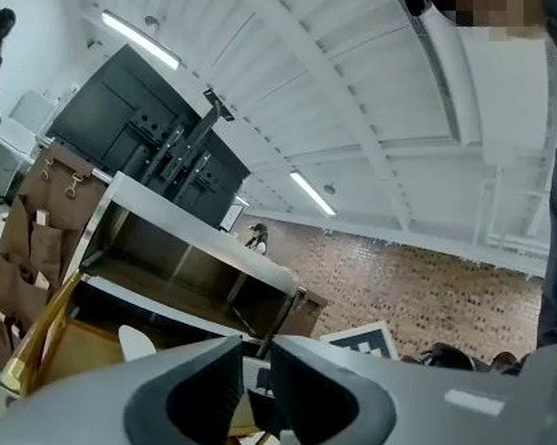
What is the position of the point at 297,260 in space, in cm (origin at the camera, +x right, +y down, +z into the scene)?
(44.8, 86.3, 452.6)

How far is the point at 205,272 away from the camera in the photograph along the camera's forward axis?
1.03m

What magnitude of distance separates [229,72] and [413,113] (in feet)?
7.31

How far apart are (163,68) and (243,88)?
134.2 centimetres

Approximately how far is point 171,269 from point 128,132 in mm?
761

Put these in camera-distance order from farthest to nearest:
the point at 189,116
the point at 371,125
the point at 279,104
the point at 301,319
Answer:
the point at 279,104 → the point at 371,125 → the point at 189,116 → the point at 301,319

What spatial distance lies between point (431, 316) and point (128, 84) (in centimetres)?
395.7

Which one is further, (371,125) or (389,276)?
(389,276)

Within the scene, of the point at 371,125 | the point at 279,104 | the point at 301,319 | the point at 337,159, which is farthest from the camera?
the point at 337,159

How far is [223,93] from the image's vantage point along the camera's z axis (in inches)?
109.31

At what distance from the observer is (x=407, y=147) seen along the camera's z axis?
213.7 centimetres

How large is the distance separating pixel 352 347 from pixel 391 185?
3.02 meters

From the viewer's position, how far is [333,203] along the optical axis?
175.60 inches

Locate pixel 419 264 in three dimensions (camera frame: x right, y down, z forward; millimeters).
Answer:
(2284, 632, 2896)

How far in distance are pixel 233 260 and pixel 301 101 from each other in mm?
2434

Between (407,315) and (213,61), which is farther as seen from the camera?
(407,315)

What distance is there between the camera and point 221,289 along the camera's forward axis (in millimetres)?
1090

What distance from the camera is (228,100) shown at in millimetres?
2889

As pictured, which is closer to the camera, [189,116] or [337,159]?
[189,116]

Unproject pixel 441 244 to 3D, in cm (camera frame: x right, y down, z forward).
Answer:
(264.9, 30.0, 280.9)

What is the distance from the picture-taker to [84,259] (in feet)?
1.48

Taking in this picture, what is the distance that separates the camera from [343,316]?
317.9 centimetres

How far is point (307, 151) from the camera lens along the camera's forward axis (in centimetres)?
331.4
